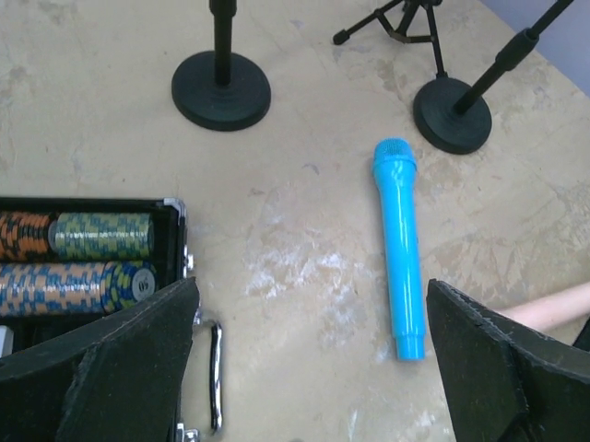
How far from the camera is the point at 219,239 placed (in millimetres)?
391

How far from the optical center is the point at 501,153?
507mm

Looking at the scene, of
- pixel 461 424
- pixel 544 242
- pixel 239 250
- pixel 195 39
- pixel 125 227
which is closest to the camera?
pixel 461 424

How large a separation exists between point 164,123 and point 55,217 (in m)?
0.152

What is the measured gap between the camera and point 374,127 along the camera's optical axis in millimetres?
487

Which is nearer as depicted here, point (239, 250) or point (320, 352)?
point (320, 352)

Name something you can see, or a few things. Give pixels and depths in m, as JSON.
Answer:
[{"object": "tripod stand", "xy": [402, 23], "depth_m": 0.526}]

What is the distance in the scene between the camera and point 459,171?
1.575 ft

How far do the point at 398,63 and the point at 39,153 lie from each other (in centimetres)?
44.3

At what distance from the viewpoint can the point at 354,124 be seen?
48.3 cm

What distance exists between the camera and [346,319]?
1.236 ft

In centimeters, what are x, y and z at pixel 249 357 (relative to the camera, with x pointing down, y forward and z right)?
(11.9, 34.9, -3.9)

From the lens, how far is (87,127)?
0.421m

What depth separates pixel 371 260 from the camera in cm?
40.8

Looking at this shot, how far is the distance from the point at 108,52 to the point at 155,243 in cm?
25.7

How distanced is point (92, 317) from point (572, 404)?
335 mm

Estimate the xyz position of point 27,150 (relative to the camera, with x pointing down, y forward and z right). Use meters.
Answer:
(-0.067, 0.399, -0.253)

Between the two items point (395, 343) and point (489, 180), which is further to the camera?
point (489, 180)
